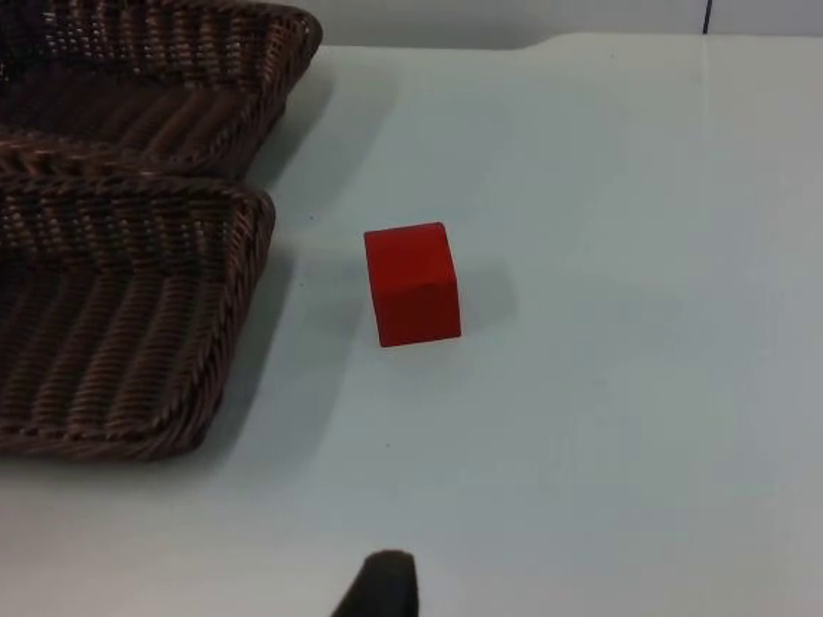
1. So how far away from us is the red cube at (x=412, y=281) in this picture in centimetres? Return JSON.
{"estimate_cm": 47.8}
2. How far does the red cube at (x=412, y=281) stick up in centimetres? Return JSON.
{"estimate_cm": 5.2}
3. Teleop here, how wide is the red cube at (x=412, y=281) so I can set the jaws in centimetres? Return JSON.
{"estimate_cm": 4.7}
